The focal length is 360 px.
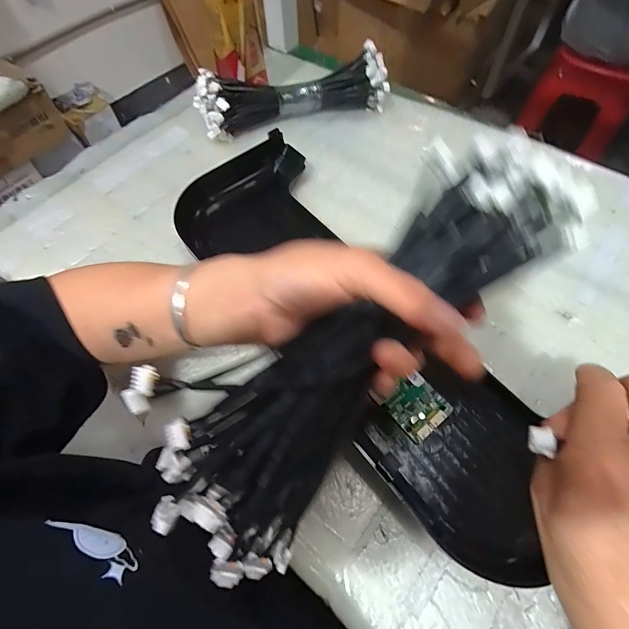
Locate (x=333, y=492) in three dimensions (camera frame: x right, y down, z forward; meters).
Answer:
(0.016, 0.148, 0.301)

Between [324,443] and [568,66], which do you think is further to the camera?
[568,66]

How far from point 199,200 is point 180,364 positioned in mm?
199

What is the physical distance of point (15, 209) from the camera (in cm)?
46.6

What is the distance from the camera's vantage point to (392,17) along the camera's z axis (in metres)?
1.254

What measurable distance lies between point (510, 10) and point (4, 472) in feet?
6.750

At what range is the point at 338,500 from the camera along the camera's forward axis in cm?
29.8

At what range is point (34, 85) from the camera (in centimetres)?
114.7

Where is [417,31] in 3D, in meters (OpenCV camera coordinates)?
(0.344, -0.947, 1.210)

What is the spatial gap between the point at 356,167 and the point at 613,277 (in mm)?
323

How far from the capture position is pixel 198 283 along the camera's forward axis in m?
0.221

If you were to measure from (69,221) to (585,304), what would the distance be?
60.1 cm

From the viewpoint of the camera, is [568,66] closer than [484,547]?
No

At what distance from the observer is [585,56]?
114.5 cm

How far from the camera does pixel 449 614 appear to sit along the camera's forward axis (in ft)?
0.855

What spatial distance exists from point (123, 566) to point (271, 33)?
2.671 feet

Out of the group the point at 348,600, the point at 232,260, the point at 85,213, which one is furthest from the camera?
the point at 85,213

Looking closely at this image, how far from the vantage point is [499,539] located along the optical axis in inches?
10.83

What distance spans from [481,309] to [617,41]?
1.532m

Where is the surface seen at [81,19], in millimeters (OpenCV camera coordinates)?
(-916, -1160, 1423)

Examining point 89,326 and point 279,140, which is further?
point 279,140

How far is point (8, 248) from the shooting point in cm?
43.9

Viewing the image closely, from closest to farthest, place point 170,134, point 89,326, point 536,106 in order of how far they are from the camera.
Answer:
point 89,326
point 170,134
point 536,106
